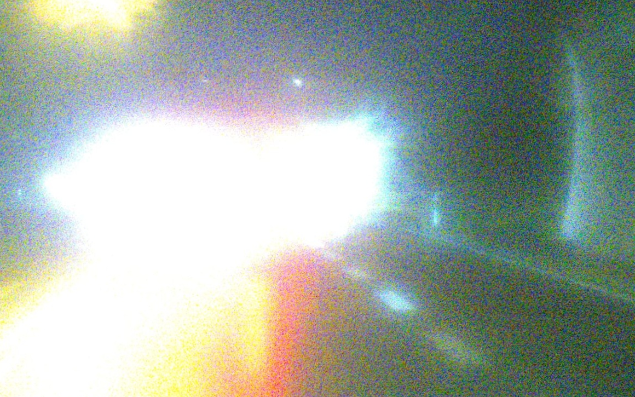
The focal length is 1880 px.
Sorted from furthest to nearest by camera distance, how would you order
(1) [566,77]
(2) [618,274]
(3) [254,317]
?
(1) [566,77]
(3) [254,317]
(2) [618,274]

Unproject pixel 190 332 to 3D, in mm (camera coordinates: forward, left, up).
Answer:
(28527, 1941, -2021)

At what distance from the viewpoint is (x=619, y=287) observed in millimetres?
24652

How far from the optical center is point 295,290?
28527 millimetres

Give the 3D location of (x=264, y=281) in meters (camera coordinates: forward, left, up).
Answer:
(28.42, 0.80, -1.24)

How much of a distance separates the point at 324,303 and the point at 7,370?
1477 centimetres

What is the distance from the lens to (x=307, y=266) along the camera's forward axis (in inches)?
1130

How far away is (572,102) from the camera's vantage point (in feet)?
117

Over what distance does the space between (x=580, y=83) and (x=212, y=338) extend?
10.2m

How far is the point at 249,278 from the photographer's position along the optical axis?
28437 mm

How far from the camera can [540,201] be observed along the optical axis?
60.3m

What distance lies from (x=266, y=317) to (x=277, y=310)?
0.22 m

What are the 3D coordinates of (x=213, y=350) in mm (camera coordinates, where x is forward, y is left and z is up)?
(28377, 1576, -2279)

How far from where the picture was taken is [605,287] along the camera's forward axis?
25513mm

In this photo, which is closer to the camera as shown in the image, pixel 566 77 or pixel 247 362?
pixel 247 362

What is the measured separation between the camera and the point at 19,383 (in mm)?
13504

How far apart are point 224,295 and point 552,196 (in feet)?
110

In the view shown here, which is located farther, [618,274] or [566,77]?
[566,77]

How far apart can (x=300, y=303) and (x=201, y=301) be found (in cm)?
151

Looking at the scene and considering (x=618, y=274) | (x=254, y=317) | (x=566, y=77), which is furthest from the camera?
(x=566, y=77)

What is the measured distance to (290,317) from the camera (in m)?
28.5

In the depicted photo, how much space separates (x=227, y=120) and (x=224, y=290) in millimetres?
2564
